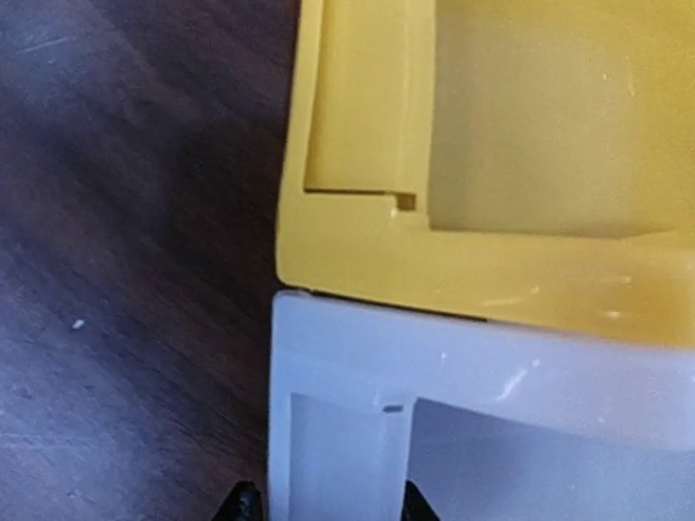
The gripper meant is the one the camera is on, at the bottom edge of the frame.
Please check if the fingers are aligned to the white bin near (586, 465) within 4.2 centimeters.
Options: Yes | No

No

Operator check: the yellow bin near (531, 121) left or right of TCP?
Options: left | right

right

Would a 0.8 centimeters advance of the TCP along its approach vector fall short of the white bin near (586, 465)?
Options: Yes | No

Yes

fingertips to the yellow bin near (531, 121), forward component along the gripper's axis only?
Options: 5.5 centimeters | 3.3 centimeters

5.5 centimeters

